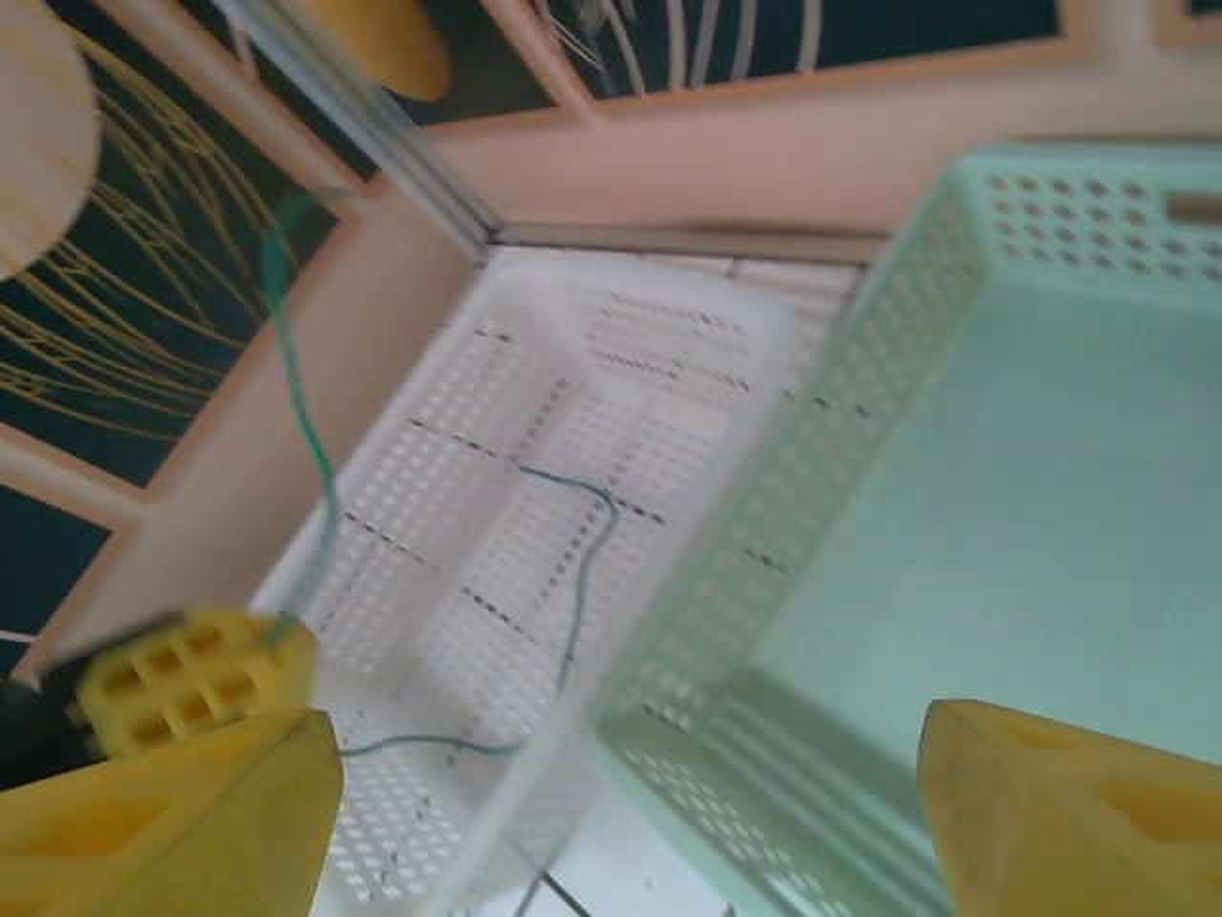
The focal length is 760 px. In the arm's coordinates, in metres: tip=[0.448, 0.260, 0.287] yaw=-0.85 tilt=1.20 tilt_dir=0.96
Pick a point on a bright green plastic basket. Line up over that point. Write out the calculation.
Bright green plastic basket: pixel (978, 511)
Where the gripper would land: below the picture
Error right in the picture ≈ 0.041 m
Error up in the picture ≈ 0.171 m
Picture right, in the arm's axes = (cos(yaw), sin(yaw)) = (cos(-0.85), sin(-0.85)) = (0.660, -0.751)
Picture up, in the arm's axes = (-sin(yaw), cos(yaw)) = (0.751, 0.660)
Move = error right × picture right + error up × picture up = 0.041 × (0.660, -0.751) + 0.171 × (0.751, 0.660) = (0.155, 0.082) m
New position = tip + move = (0.448, 0.260) + (0.155, 0.082) = (0.603, 0.342) m
Distance to move = √(0.155² + 0.082²) = 0.175 m
Already lined up (within 0.02 m)? 0.175 ≥ 0.02, so no
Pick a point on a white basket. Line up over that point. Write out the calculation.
White basket: pixel (631, 377)
Where the gripper would land: below the picture
Error right in the picture ≈ -0.131 m
Error up in the picture ≈ 0.334 m
Picture right, in the arm's axes = (cos(yaw), sin(yaw)) = (cos(-0.85), sin(-0.85)) = (0.660, -0.751)
Picture up, in the arm's axes = (-sin(yaw), cos(yaw)) = (0.751, 0.660)
Move = error right × picture right + error up × picture up = -0.131 × (0.660, -0.751) + 0.334 × (0.751, 0.660) = (0.164, 0.319) m
New position = tip + move = (0.448, 0.260) + (0.164, 0.319) = (0.612, 0.579) m
Distance to move = √(0.164² + 0.319²) = 0.359 m
Already lined up (within 0.02 m)? 0.359 ≥ 0.02, so no
